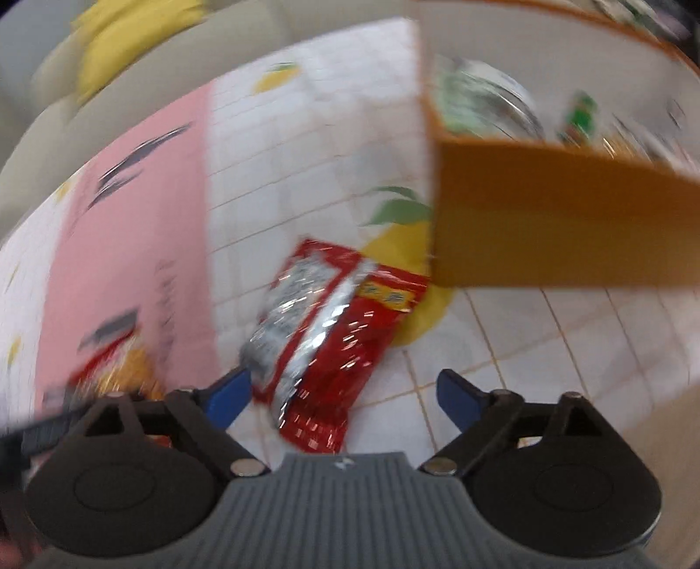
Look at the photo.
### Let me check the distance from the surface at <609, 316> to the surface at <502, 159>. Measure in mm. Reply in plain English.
The distance from the surface at <609, 316> to the surface at <502, 159> is 140 mm.

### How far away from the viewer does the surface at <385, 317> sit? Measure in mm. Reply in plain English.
The camera is separated from the surface at <385, 317> by 168 mm.

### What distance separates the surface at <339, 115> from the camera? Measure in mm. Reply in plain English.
Measured from the camera, the surface at <339, 115> is 275 mm away.

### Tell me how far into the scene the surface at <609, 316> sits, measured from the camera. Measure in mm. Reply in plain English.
By my estimate, the surface at <609, 316> is 157 mm from the camera.

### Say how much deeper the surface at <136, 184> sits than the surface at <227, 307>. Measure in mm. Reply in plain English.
The difference in camera distance, the surface at <136, 184> minus the surface at <227, 307>, is 96 mm.

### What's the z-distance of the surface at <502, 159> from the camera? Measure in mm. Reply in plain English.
By my estimate, the surface at <502, 159> is 95 mm from the camera.

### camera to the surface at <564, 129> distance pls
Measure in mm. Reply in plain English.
The distance from the camera to the surface at <564, 129> comes out to 163 mm.

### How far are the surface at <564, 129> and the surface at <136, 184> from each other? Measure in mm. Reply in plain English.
The surface at <564, 129> and the surface at <136, 184> are 420 mm apart.

